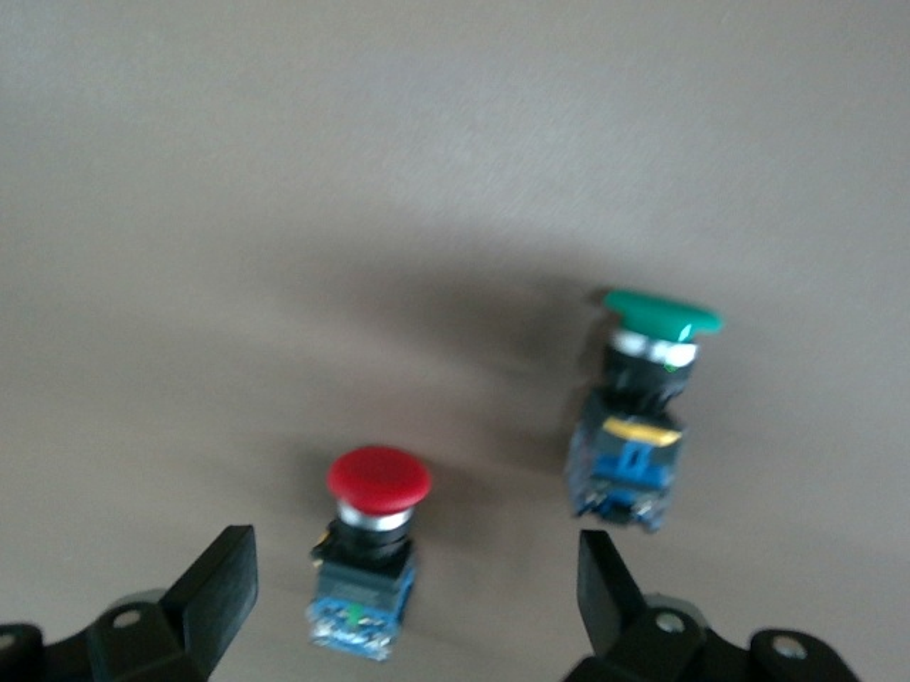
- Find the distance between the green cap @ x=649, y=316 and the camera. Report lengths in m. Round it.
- Somewhere near 0.18 m.
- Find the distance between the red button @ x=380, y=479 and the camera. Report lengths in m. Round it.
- Somewhere near 0.21 m.
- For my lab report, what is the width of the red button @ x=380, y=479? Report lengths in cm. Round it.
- It measures about 4 cm.
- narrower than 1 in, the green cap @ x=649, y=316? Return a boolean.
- True
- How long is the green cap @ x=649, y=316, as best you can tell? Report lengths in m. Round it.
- Best guess, 0.04 m.
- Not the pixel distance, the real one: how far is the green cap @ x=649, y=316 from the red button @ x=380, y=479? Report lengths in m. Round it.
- I'd say 0.11 m.
